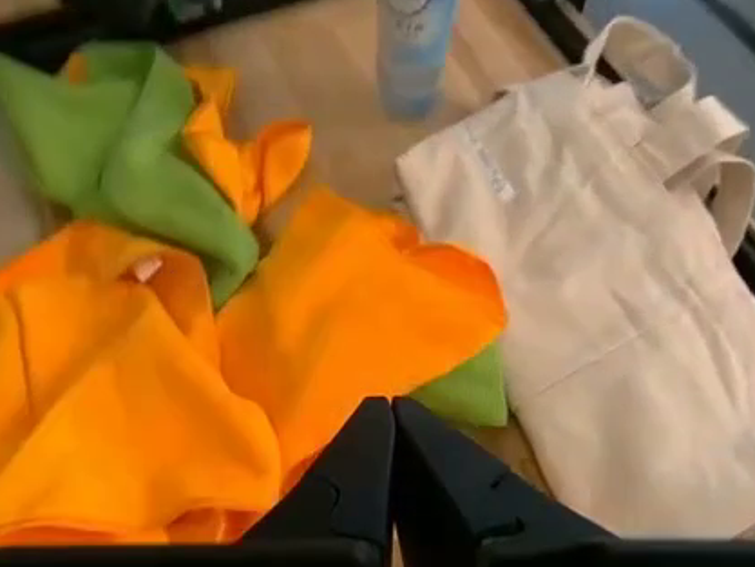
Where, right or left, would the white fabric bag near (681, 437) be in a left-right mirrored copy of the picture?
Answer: left
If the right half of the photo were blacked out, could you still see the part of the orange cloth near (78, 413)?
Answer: yes
